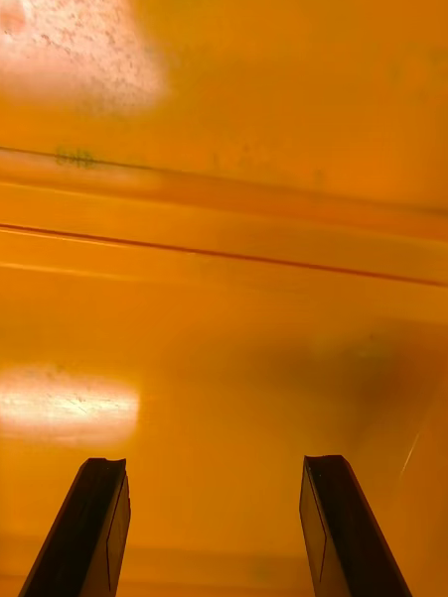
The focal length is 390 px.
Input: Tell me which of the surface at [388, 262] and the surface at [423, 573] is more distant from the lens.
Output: Ranking the surface at [388, 262] and the surface at [423, 573] by depth, the farther comes out as the surface at [423, 573].
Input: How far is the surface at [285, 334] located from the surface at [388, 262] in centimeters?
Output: A straight line from the surface at [285, 334] to the surface at [388, 262] would be 9.3 centimetres long.
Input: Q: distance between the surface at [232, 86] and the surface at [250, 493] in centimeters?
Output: As the crow flies, the surface at [232, 86] to the surface at [250, 493] is 25.0 centimetres.
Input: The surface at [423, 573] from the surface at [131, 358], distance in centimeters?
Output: A string stretched from the surface at [423, 573] to the surface at [131, 358] would measure 22.8 centimetres.
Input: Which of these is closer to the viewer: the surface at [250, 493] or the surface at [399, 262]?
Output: Between the surface at [250, 493] and the surface at [399, 262], the lens is nearest to the surface at [399, 262].
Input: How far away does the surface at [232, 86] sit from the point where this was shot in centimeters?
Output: From where the picture was taken, the surface at [232, 86] is about 17.4 centimetres away.
